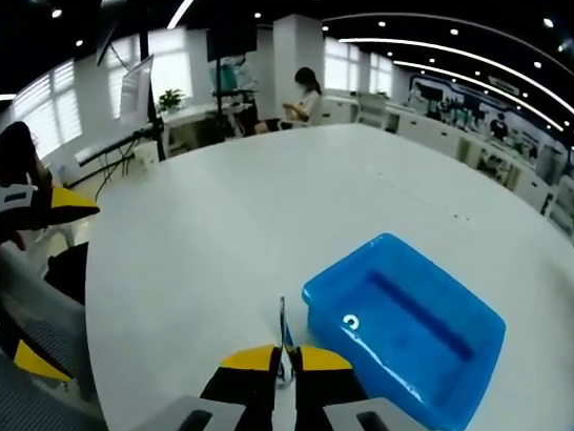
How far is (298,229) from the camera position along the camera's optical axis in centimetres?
30.7

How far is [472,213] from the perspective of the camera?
1.190ft

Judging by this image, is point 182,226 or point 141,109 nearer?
point 182,226

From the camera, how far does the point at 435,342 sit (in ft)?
0.51

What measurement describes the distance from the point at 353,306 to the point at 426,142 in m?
2.59

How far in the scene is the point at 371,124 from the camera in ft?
8.60

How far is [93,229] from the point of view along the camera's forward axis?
1.018 ft

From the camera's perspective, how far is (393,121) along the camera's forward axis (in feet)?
8.17

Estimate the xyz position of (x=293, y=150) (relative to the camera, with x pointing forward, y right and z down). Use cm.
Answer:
(60.4, 1.9, -18.1)

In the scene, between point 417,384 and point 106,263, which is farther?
point 106,263

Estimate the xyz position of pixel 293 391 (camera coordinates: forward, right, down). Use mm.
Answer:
(134, 6, 136)

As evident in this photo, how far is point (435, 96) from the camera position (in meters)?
3.70

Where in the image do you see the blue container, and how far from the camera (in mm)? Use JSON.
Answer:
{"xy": [408, 328], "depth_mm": 173}

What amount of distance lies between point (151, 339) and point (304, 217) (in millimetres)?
258

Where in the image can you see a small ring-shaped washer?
(350, 324)

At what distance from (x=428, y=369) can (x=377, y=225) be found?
22.0 cm

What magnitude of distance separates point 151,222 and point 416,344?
40.3 cm

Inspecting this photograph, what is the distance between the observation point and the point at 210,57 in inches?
57.60

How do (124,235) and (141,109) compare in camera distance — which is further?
(141,109)
